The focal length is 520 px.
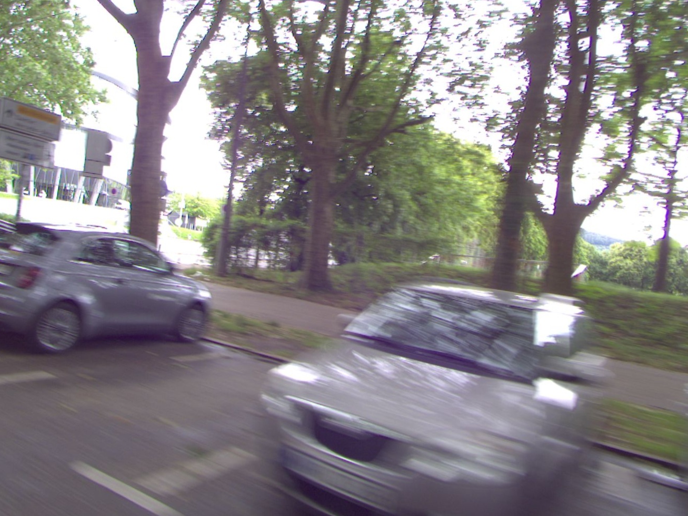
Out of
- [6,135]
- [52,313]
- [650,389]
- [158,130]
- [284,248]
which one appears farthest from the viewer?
[284,248]

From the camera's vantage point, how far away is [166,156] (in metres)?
10.1

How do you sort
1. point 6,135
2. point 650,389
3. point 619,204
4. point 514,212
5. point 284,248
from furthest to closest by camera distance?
point 619,204 > point 284,248 > point 6,135 > point 650,389 > point 514,212

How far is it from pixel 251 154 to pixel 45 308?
17328 millimetres

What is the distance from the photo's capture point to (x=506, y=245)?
6832 millimetres

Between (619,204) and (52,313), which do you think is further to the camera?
(619,204)

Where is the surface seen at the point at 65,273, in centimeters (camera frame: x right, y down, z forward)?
(-331, 18, 593)

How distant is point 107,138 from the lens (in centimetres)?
1343

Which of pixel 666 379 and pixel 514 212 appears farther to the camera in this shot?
pixel 666 379

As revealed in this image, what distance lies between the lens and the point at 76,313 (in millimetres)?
6012

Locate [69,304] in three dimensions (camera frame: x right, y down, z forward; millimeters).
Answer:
(-3380, 547, 6148)

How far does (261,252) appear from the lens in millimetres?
18580

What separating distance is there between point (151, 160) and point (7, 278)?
4.72m

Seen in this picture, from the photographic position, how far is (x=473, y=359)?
15.0 ft

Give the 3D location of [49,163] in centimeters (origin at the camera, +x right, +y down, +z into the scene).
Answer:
(-789, -244, 1327)

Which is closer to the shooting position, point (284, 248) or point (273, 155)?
point (284, 248)

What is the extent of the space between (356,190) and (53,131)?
15272 millimetres

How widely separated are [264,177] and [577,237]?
1301 cm

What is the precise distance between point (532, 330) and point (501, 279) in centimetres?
256

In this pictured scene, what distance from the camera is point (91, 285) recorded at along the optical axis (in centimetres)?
619

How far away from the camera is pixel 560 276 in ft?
43.3

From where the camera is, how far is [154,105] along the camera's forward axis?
991 cm

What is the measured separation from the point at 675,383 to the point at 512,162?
19.7 ft
